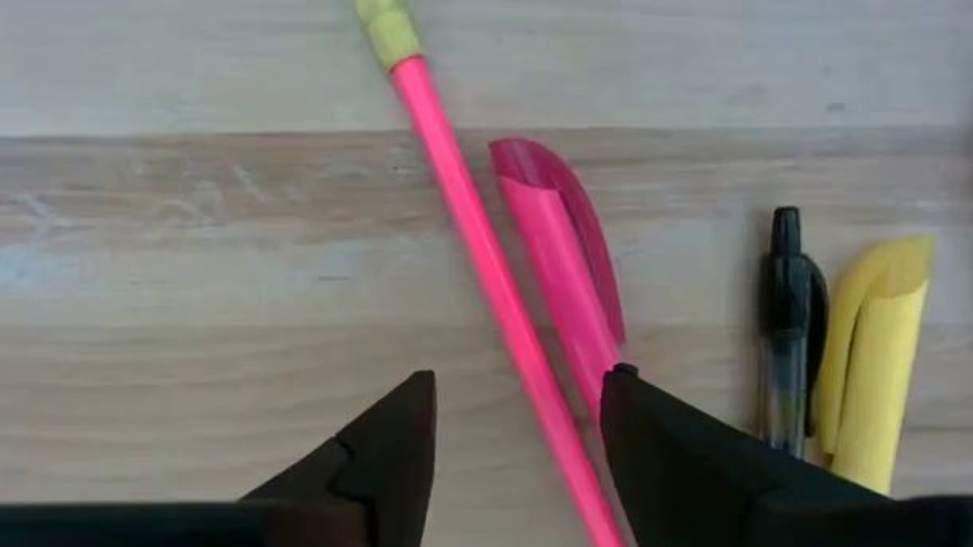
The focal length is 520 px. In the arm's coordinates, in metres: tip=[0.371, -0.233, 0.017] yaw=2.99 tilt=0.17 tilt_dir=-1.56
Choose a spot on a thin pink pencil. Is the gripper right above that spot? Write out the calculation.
Thin pink pencil: at (484, 275)
Where the gripper would land: (507, 356)
Offset right in the image ~ -0.006 m
Offset up in the image ~ 0.021 m
Image right, in the arm's axes = (cos(yaw), sin(yaw)) = (cos(2.99), sin(2.99)) = (-0.989, 0.151)
Image up, in the arm's axes = (-sin(yaw), cos(yaw)) = (-0.151, -0.989)
Move = offset right * image right + offset up * image up = -0.006 * (-0.989, 0.151) + 0.021 * (-0.151, -0.989) = (0.003, -0.022) m
Target = tip + move = (0.371, -0.233) + (0.003, -0.022) = (0.374, -0.255) m
Distance to move = sqrt(0.003**2 + (-0.022)**2) = 0.022 m
Lined up (within 0.02 m)? 0.022 >= 0.02, so no
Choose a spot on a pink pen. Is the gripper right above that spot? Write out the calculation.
Pink pen: at (565, 255)
Where the gripper would land: (507, 356)
Offset right in the image ~ 0.013 m
Offset up in the image ~ 0.026 m
Image right, in the arm's axes = (cos(yaw), sin(yaw)) = (cos(2.99), sin(2.99)) = (-0.989, 0.151)
Image up, in the arm's axes = (-sin(yaw), cos(yaw)) = (-0.151, -0.989)
Move = offset right * image right + offset up * image up = 0.013 * (-0.989, 0.151) + 0.026 * (-0.151, -0.989) = (-0.017, -0.024) m
Target = tip + move = (0.371, -0.233) + (-0.017, -0.024) = (0.354, -0.257) m
Distance to move = sqrt((-0.017)**2 + (-0.024)**2) = 0.029 m
Lined up (within 0.02 m)? 0.029 >= 0.02, so no
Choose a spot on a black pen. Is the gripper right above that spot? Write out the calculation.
Black pen: at (789, 347)
Where the gripper would land: (507, 356)
Offset right in the image ~ 0.068 m
Offset up in the image ~ 0.003 m
Image right, in the arm's axes = (cos(yaw), sin(yaw)) = (cos(2.99), sin(2.99)) = (-0.989, 0.151)
Image up, in the arm's axes = (-sin(yaw), cos(yaw)) = (-0.151, -0.989)
Move = offset right * image right + offset up * image up = 0.068 * (-0.989, 0.151) + 0.003 * (-0.151, -0.989) = (-0.068, 0.007) m
Target = tip + move = (0.371, -0.233) + (-0.068, 0.007) = (0.303, -0.226) m
Distance to move = sqrt((-0.068)**2 + 0.007**2) = 0.068 m
Lined up (within 0.02 m)? 0.068 >= 0.02, so no
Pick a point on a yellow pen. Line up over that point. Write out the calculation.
Yellow pen: at (876, 369)
Where the gripper would land: (507, 356)
Offset right in the image ~ 0.086 m
Offset up in the image ~ -0.001 m
Image right, in the arm's axes = (cos(yaw), sin(yaw)) = (cos(2.99), sin(2.99)) = (-0.989, 0.151)
Image up, in the arm's axes = (-sin(yaw), cos(yaw)) = (-0.151, -0.989)
Move = offset right * image right + offset up * image up = 0.086 * (-0.989, 0.151) + (-0.001) * (-0.151, -0.989) = (-0.085, 0.014) m
Target = tip + move = (0.371, -0.233) + (-0.085, 0.014) = (0.286, -0.219) m
Distance to move = sqrt((-0.085)**2 + 0.014**2) = 0.086 m
Lined up before moving (within 0.02 m)? 0.086 >= 0.02, so no
